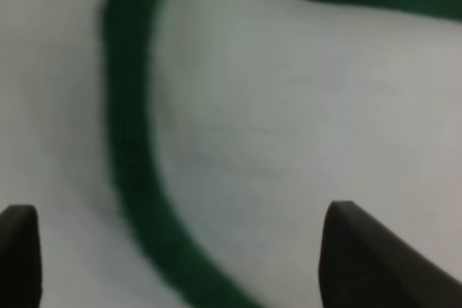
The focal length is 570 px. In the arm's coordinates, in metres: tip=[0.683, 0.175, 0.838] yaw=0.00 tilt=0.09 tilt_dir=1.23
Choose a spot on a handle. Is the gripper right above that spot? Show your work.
Handle: pixel (132, 112)
Spot straight below the gripper: (163, 96)
Gap right in the picture ≈ -0.012 m
Gap up in the picture ≈ -0.007 m
Picture right, in the arm's axes = (cos(yaw), sin(yaw)) = (cos(0.00), sin(0.00)) = (1.000, 0.000)
Picture up, in the arm's axes = (-sin(yaw), cos(yaw)) = (0.000, 1.000)
Move = gap right × picture right + gap up × picture up = -0.012 × (1.000, 0.000) + (-0.007) × (0.000, 1.000) = (-0.012, -0.007) m
Target = tip + move = (0.683, 0.175) + (-0.012, -0.007) = (0.671, 0.168) m
Distance to move = √((-0.012)² + (-0.007)²) = 0.014 m
Lined up (within 0.02 m)? 0.014 < 0.02, so yes
